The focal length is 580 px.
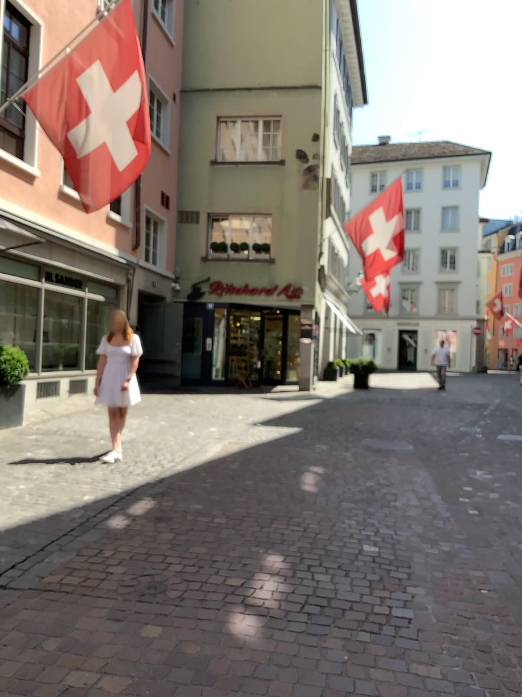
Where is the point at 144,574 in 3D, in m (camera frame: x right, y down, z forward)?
(-0.68, 1.31, 3.35)

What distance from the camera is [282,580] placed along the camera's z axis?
3338 millimetres

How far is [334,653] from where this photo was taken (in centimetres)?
255

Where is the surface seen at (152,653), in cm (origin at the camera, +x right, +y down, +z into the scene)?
(-47, 131, 250)

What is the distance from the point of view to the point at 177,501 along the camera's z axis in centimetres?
484

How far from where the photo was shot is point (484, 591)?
337 centimetres

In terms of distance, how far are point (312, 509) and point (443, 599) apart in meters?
1.66

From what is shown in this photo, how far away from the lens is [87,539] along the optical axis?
3.91 m

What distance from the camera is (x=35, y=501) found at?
4.66 meters

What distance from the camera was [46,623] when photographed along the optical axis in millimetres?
2748

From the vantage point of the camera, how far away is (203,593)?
3113mm

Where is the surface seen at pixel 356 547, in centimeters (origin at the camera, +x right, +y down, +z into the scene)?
(64, 136, 394)

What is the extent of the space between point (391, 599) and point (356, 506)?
1.74m

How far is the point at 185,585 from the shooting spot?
3.21m
